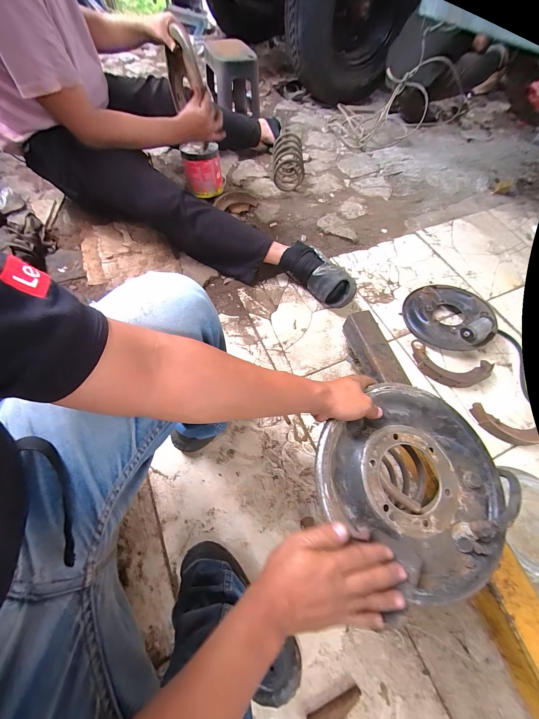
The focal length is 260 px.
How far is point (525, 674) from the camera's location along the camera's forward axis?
0.388 metres

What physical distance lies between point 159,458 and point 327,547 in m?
0.481

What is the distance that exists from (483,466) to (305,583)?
1.007 feet

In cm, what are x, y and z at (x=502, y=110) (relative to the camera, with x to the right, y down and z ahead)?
(135.2, -144.4, 148.8)

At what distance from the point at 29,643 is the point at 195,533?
0.379 meters

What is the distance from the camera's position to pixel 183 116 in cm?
77.8

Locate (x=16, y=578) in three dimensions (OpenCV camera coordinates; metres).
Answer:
(-0.233, 0.201, 0.236)

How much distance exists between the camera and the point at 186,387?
25.4 cm

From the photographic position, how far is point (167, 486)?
2.015ft

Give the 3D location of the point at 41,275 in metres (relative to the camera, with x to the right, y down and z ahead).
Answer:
(-0.168, -0.062, 0.189)

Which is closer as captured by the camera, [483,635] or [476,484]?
[476,484]

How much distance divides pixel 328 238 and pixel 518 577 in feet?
3.434

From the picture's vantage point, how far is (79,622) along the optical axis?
0.246 m

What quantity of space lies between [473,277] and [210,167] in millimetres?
1078

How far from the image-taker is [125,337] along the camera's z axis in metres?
0.227

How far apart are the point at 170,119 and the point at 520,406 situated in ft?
4.196

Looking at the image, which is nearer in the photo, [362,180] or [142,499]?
[142,499]

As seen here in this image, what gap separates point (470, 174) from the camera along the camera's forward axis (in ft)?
3.857

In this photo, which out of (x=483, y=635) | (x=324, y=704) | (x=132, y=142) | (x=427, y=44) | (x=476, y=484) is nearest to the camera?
(x=476, y=484)

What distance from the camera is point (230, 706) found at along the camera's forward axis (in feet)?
0.669

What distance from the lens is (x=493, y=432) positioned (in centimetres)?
67.8

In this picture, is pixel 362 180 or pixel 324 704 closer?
pixel 324 704

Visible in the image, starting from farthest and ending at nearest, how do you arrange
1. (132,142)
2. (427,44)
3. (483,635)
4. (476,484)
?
(427,44) → (132,142) → (483,635) → (476,484)
